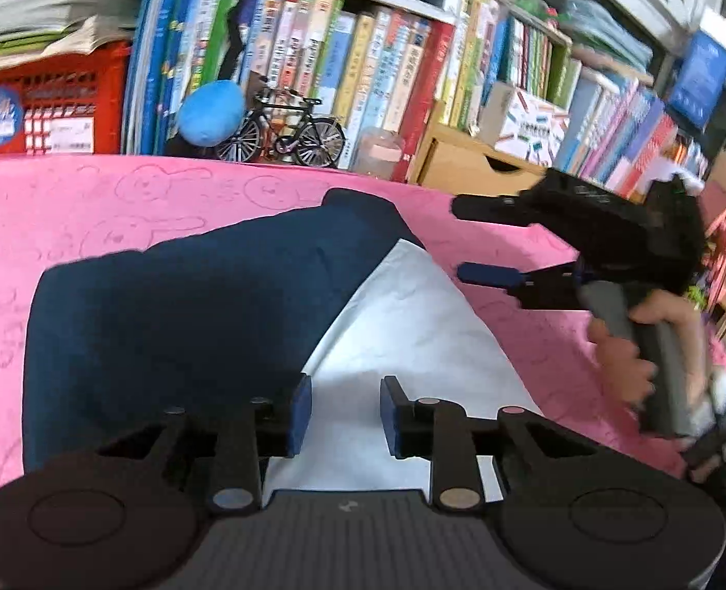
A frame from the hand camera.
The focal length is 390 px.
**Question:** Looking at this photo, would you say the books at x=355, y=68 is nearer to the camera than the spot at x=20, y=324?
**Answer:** No

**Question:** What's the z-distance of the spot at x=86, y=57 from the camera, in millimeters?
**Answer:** Somewhere near 252 millimeters.

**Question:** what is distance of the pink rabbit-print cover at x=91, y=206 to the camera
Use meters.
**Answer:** 0.263 meters, roughly.

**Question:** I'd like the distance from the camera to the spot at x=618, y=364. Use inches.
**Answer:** It's 8.3 inches away.

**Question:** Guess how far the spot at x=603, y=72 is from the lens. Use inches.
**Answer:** The spot at x=603, y=72 sits about 18.3 inches away.

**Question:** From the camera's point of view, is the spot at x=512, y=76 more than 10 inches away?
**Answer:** Yes

